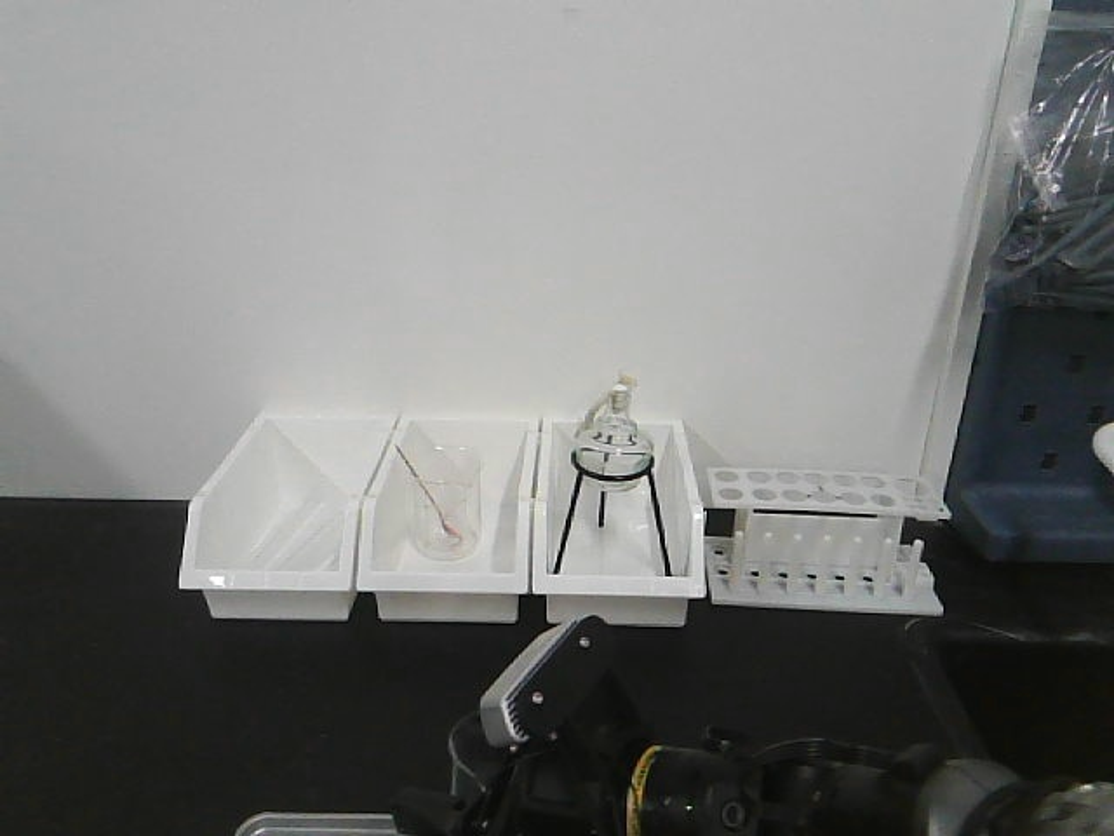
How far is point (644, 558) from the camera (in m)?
0.898
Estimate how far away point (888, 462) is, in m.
0.965
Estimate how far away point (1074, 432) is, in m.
0.902
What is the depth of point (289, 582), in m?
0.772
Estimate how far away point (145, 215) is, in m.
0.876
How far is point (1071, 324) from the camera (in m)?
0.853
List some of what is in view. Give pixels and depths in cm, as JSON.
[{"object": "white test tube rack", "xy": [812, 539], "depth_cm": 86.7}, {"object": "blue perforated crate", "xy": [1029, 481], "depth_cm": 92.7}, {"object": "clear plastic bag", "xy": [1055, 249], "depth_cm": 76.0}, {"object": "small glass beaker in bin", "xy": [449, 479], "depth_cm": 96.4}, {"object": "red stirring rod", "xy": [453, 532], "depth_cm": 92.2}, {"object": "black wire tripod stand", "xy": [648, 474], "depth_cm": 95.9}]
